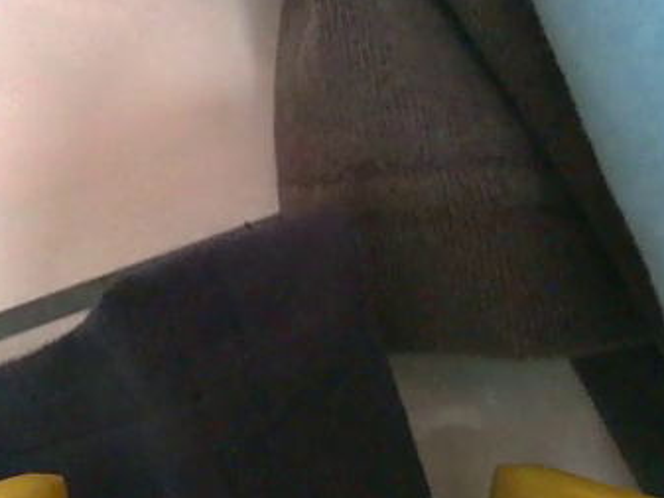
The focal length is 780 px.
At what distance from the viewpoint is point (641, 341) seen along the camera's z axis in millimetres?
95

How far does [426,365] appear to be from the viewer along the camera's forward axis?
11.1cm

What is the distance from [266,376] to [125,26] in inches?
2.28

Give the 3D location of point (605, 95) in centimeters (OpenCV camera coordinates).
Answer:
(2.7, -1.5, 8.0)

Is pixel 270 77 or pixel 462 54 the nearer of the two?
pixel 462 54

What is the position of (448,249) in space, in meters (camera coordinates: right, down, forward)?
(0.014, 0.000, 0.096)

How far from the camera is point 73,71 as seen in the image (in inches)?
4.47

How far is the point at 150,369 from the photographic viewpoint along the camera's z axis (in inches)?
3.86

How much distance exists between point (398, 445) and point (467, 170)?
0.114 ft

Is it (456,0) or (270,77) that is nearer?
(456,0)

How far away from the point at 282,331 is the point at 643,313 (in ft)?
0.139

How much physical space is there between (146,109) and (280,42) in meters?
0.022

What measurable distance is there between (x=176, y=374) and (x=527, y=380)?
4.8 centimetres

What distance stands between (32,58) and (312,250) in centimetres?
5.4

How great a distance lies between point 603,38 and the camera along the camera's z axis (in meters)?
0.079

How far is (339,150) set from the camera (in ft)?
0.327

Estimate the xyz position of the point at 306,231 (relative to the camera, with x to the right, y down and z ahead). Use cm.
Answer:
(-0.3, -0.2, 9.8)

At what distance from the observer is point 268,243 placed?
97 millimetres

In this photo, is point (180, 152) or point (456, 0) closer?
point (456, 0)

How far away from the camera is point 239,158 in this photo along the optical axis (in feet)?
0.372

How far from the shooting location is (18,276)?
4.29 inches
